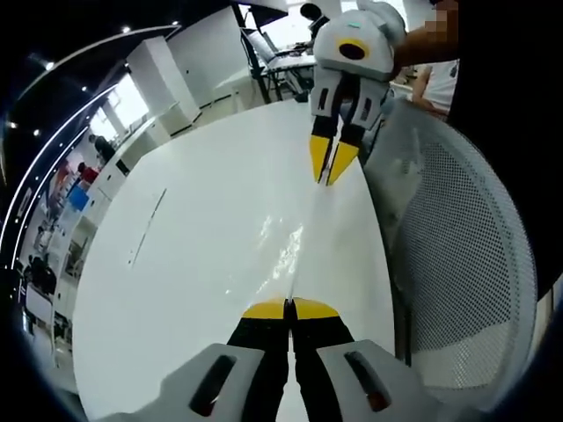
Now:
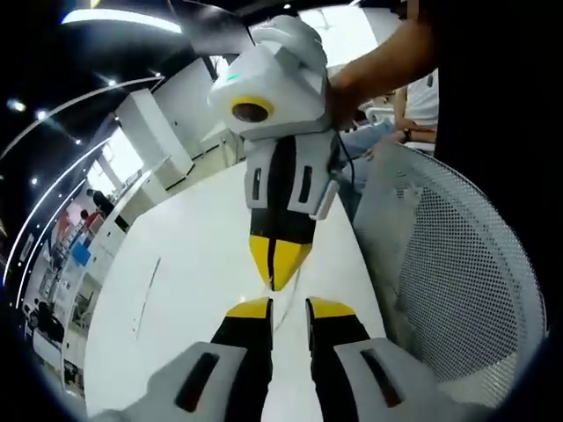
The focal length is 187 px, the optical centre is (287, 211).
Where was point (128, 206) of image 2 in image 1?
[130, 151]
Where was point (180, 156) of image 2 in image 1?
[188, 103]
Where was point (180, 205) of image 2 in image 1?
[190, 143]
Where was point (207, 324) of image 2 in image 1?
[209, 250]
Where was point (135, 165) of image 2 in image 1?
[141, 111]
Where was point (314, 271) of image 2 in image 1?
[323, 204]
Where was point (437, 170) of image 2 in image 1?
[446, 130]
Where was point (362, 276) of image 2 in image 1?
[368, 215]
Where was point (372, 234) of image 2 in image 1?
[381, 180]
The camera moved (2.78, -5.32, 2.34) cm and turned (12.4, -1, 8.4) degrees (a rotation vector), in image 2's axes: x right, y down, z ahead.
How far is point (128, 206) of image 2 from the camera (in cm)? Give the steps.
Same point in image 1: (130, 151)
Lens distortion: too large to triangulate
Depth ≈ 217.3 cm
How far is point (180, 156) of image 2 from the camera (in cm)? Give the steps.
Same point in image 1: (188, 103)
Lens distortion: too large to triangulate
Depth ≈ 361.3 cm
